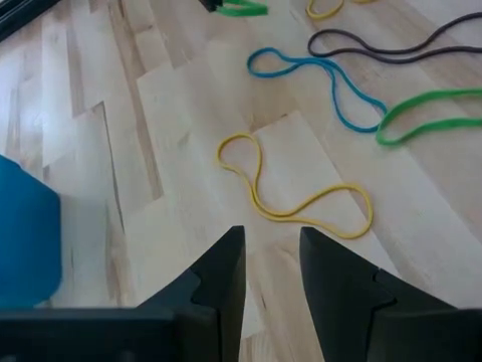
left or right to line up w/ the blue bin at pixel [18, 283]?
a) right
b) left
b) left
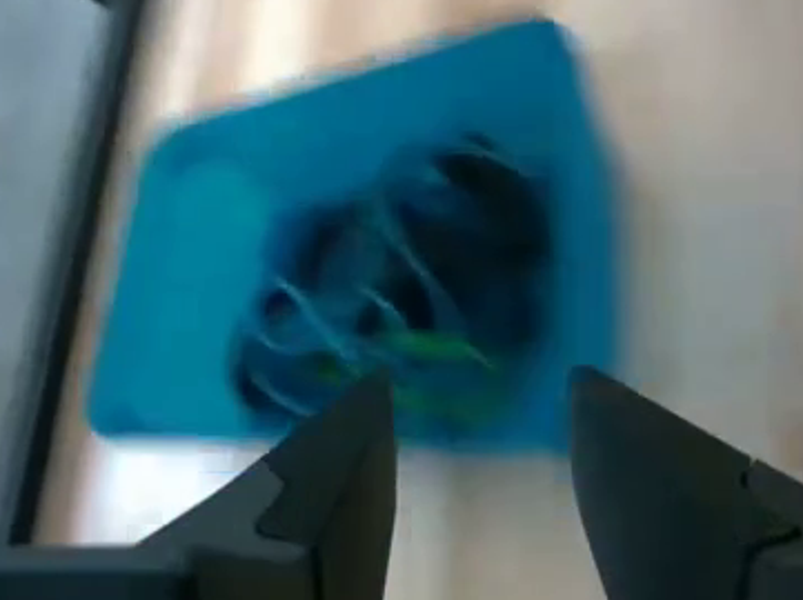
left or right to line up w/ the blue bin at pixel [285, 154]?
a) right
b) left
b) left
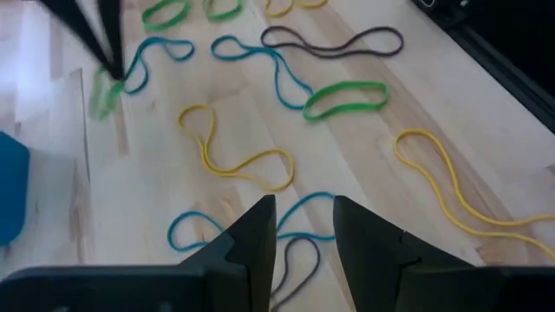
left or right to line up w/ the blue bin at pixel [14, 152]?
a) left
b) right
a) left
